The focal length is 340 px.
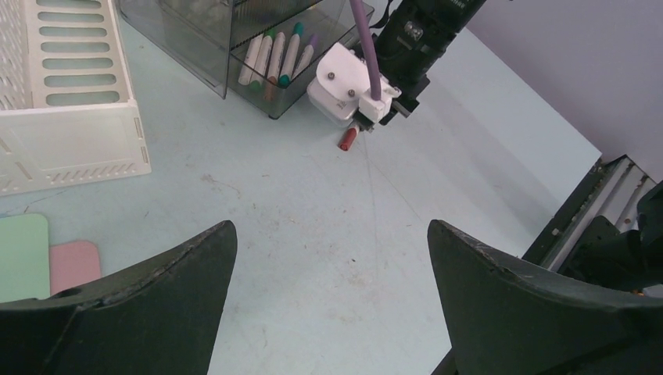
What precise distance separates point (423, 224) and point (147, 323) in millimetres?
334

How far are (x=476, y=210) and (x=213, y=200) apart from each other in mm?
310

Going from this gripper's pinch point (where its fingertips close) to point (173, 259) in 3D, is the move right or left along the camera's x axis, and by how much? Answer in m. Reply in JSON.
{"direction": "left", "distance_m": 0.046}

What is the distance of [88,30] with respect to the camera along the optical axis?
360 millimetres

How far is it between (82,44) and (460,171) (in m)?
0.461

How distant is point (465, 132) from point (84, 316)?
1.656 ft

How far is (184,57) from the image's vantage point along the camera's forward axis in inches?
14.59

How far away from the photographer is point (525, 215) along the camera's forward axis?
0.445 metres

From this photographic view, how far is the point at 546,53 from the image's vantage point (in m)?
0.627

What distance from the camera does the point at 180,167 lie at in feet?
1.047

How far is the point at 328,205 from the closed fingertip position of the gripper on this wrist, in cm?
20.3

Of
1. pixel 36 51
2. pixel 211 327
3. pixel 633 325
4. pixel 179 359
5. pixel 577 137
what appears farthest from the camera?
pixel 577 137

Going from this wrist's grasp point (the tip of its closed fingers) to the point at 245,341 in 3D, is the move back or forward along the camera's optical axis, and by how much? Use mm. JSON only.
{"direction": "forward", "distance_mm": 114}

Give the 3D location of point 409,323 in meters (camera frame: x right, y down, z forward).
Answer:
(0.072, 0.127, 0.316)

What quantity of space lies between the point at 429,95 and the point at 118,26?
15.72 inches

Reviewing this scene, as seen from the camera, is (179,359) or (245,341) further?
(245,341)

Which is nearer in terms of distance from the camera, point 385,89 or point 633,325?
point 633,325

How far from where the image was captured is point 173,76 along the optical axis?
0.371m

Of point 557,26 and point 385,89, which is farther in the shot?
point 557,26

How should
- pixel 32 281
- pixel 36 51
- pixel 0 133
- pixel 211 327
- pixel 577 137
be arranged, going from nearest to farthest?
pixel 211 327 → pixel 0 133 → pixel 32 281 → pixel 36 51 → pixel 577 137

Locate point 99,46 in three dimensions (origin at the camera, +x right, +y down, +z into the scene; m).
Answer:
(-0.249, -0.152, 0.355)

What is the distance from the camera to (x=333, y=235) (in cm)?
33.6

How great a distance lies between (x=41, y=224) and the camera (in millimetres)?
256

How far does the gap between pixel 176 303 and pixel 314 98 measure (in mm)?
191

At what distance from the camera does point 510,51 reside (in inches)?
26.35

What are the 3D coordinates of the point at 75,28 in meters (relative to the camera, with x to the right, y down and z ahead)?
(-0.275, -0.171, 0.355)

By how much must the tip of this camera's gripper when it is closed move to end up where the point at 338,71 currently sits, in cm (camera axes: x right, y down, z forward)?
(0.6, -10.5, 10.1)
